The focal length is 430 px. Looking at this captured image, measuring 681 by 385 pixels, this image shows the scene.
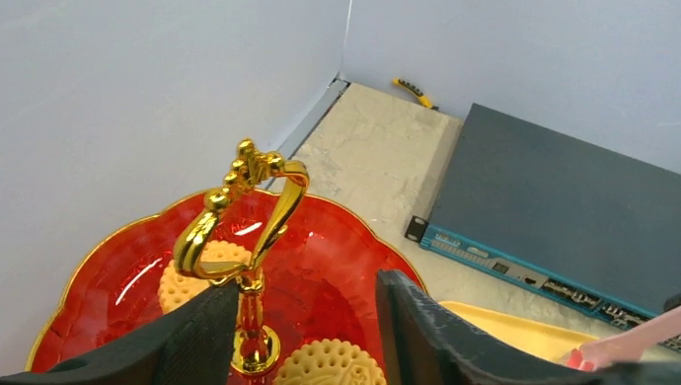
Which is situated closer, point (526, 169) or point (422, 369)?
point (422, 369)

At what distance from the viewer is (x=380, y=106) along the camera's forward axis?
72.4 centimetres

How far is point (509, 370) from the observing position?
6.4 centimetres

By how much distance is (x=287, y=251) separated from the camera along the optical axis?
0.202 meters

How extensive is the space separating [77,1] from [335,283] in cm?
23.7

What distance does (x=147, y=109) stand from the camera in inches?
13.83

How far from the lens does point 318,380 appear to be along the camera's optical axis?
16.1 centimetres

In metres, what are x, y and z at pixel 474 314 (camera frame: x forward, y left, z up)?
(0.463, -0.147, -0.134)

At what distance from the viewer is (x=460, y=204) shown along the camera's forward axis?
524mm

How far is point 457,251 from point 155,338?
45.4 cm

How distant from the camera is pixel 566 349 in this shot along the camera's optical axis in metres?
0.448

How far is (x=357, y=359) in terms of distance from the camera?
0.168 m

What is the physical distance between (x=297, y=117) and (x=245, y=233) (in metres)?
0.491

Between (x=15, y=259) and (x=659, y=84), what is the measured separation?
0.778m

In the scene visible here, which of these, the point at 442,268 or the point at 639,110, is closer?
the point at 442,268

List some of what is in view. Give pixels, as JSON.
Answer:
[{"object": "gold loop handle", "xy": [252, 214]}]

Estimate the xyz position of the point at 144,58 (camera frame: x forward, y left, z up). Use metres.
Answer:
(0.331, 0.153, 0.104)
